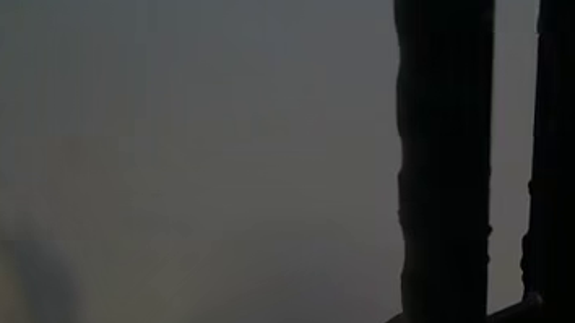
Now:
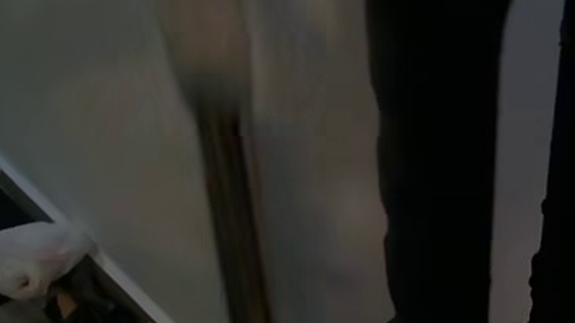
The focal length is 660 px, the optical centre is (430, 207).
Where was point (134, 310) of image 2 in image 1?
out of view
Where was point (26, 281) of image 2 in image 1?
out of view
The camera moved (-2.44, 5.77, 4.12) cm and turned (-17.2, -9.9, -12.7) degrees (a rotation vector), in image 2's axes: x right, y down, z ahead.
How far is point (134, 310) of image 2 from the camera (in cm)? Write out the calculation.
Match in image 1: out of view, so can't triangulate
Depth by eye ~ 76.8 cm
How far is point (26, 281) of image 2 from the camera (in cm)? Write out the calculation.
Match in image 1: out of view, so can't triangulate
Depth by eye ~ 80.5 cm
